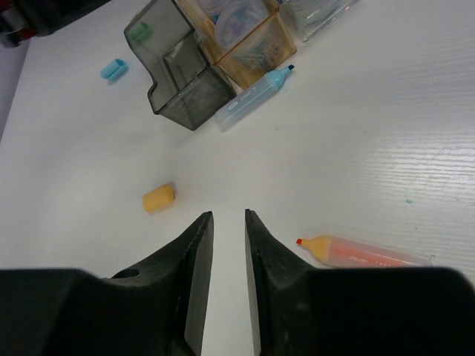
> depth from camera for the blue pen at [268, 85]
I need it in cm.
31.2 centimetres
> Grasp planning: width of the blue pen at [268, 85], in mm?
22 millimetres
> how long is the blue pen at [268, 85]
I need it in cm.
10.3 centimetres
